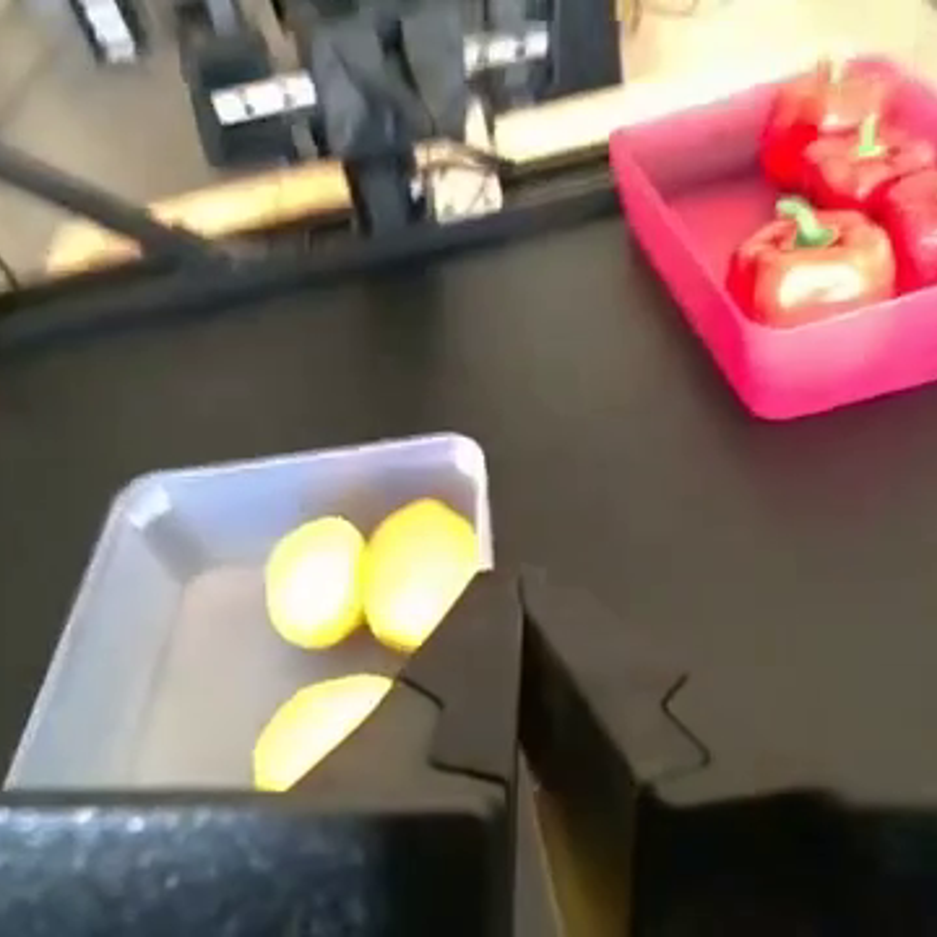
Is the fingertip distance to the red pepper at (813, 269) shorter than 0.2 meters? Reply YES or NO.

NO

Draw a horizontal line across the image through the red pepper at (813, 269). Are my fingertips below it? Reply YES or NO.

YES.

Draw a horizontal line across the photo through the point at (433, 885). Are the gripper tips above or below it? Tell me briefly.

The gripper tips appear above the point at (433, 885) in the photo.

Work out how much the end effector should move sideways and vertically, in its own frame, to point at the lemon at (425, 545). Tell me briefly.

Move 0.009 meters left and 0.107 meters down.

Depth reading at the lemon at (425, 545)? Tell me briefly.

Depth: 0.372 meters.

